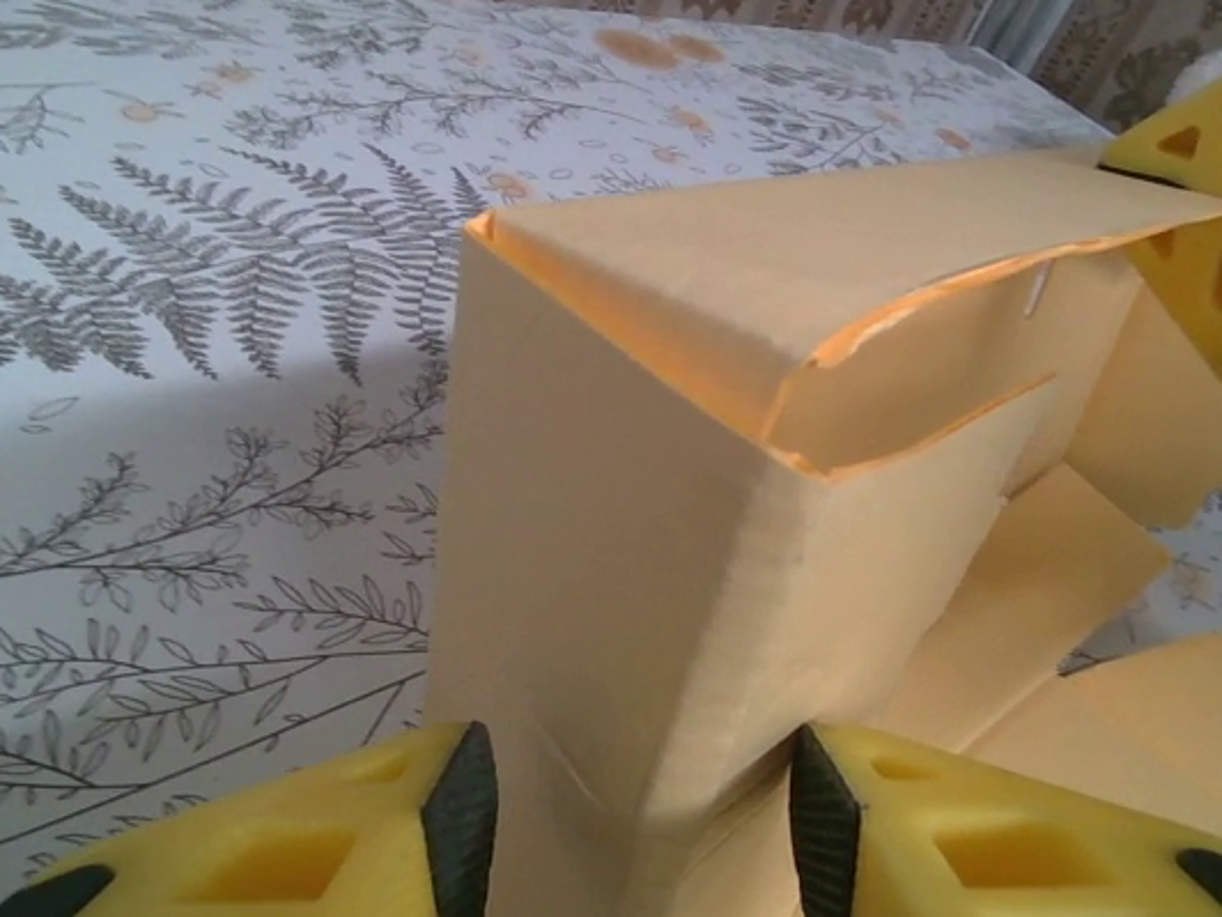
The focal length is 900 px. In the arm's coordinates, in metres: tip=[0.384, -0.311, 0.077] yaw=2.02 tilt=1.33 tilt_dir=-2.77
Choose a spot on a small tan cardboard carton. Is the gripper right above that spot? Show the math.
Small tan cardboard carton: pixel (749, 527)
Where the gripper would land: (640, 763)
Offset right in the picture ~ -0.004 m
Offset up in the picture ~ -0.005 m, after correcting for the viewing angle (in raw pixels, the point is above the landing spot)
Picture right, in the arm's axes = (cos(yaw), sin(yaw)) = (cos(2.02), sin(2.02)) = (-0.434, 0.901)
Picture up, in the arm's axes = (-sin(yaw), cos(yaw)) = (-0.901, -0.434)
Move = offset right * picture right + offset up * picture up = -0.004 * (-0.434, 0.901) + (-0.005) * (-0.901, -0.434) = (0.006, -0.001) m
New position = tip + move = (0.384, -0.311) + (0.006, -0.001) = (0.390, -0.312) m
Length of the move = sqrt(0.006**2 + (-0.001)**2) = 0.006 m
Lined up (within 0.02 m)? 0.006 < 0.02, so yes
